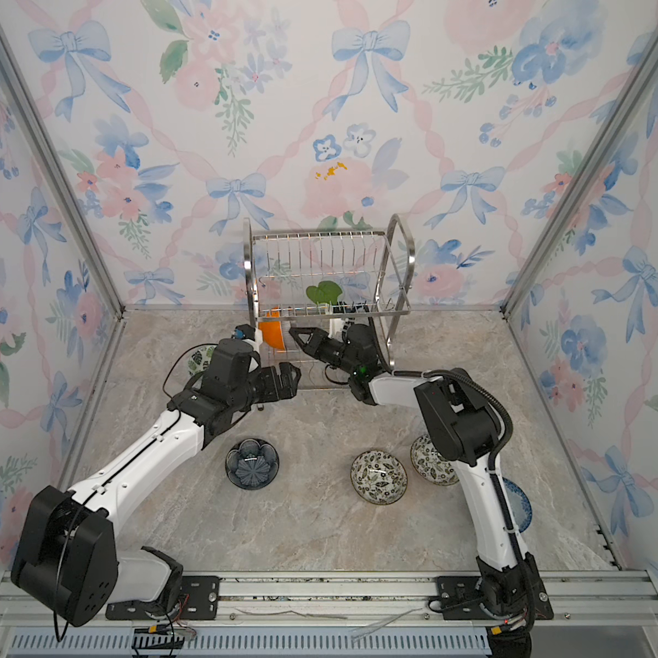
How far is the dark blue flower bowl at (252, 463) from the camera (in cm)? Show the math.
Edges: (225, 463), (278, 463)
Physical size ≈ 11.4 cm
Size in the image = 278 - 225 = 53 px
Focal length ≈ 410 px
Depth = focal length × physical size / size in the image = 410 × 11.4 / 53 = 88.2 cm
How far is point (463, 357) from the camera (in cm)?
112.2
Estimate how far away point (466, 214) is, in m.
1.038
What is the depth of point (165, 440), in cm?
53.0
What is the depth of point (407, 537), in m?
0.830
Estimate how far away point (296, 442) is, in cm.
95.9
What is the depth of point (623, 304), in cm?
84.7
